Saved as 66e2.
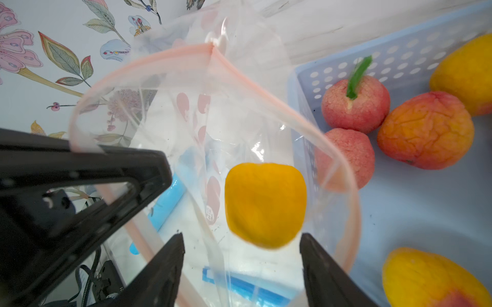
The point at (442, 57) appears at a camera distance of 174 mm.
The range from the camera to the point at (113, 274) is 365 mm.
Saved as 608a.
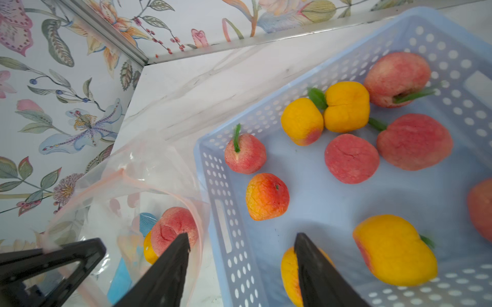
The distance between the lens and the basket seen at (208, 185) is 252 mm.
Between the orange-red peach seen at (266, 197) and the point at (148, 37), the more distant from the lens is the point at (148, 37).
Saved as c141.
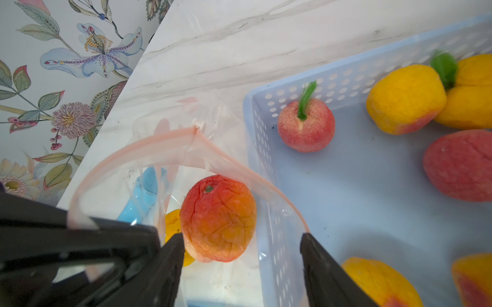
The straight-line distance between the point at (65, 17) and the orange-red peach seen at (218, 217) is 543 mm.
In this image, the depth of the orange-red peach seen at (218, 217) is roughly 125 mm.
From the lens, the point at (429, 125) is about 196 mm away.
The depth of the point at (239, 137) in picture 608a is 280 mm.
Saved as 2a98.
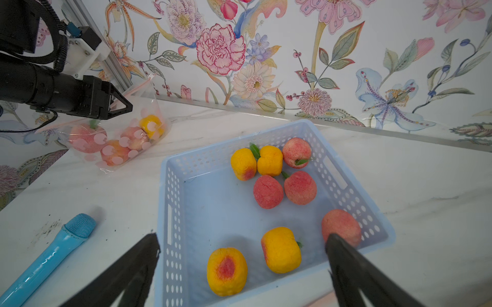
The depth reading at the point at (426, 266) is 279 mm.
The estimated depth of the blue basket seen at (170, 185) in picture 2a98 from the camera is 346 mm.
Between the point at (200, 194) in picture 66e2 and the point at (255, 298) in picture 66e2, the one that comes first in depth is the point at (255, 298) in picture 66e2.
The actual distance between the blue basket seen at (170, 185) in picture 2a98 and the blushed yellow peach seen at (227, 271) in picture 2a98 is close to 183 mm.
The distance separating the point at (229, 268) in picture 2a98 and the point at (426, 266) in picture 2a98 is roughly 319 mm.
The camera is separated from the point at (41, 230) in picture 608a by 458 mm.
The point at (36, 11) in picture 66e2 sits 334 mm from the camera.
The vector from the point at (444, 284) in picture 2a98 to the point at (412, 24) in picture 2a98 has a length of 427 mm.
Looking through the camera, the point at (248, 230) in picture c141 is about 133 mm away.
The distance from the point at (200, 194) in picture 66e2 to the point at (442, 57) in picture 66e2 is 355 mm.
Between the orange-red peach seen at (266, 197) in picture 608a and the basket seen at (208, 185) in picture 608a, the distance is 86 mm.
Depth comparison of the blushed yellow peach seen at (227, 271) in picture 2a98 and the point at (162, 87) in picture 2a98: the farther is the point at (162, 87) in picture 2a98.
